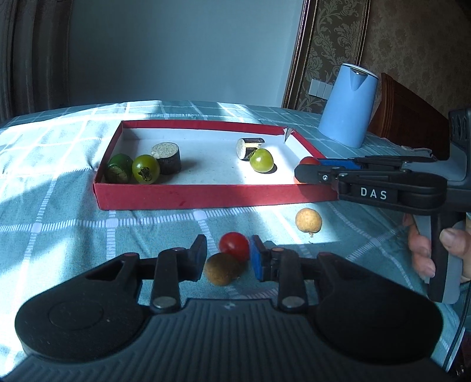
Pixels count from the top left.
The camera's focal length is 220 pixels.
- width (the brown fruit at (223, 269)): 0.027 metres
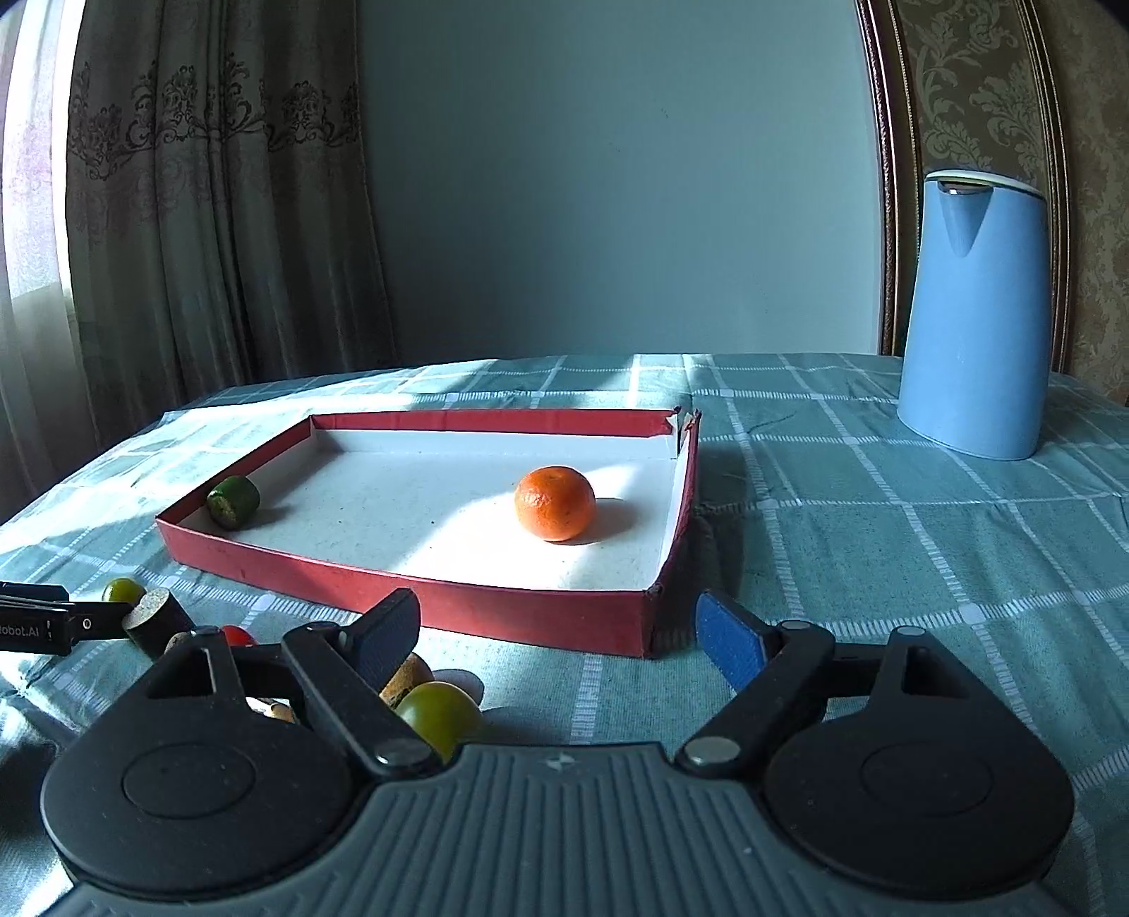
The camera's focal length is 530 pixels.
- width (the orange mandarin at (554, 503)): 0.043 metres
